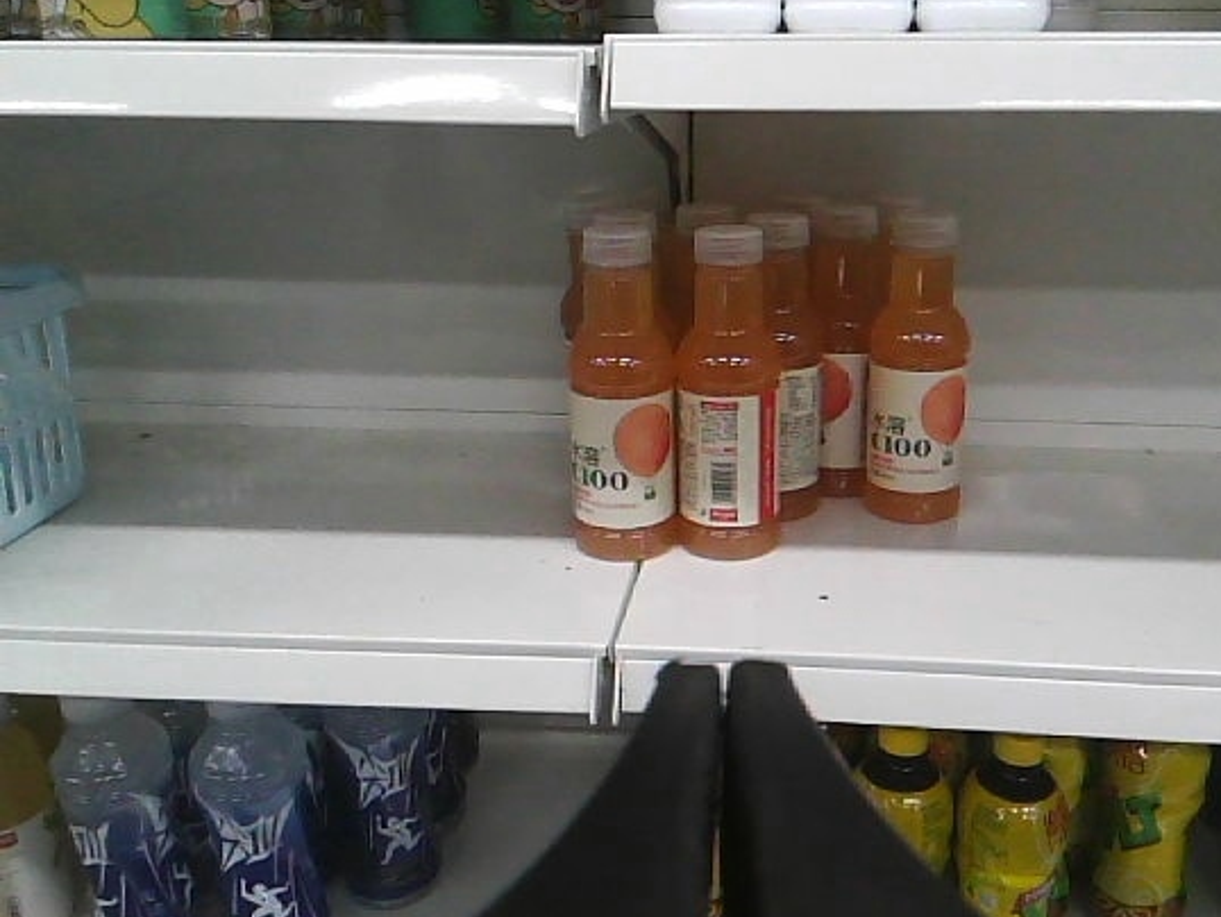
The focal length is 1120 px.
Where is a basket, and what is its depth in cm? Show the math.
Location: (41, 475)
Edges: (41, 266), (41, 520)
Apparent span = 520 − 266 = 254 px
Real span ≈ 16.5 cm
Distance from the camera = focal length × real span / apparent span = 1120 × 16.5 / 254 = 72.8 cm
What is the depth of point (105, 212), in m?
0.877
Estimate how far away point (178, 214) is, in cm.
87.4
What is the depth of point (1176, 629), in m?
0.608
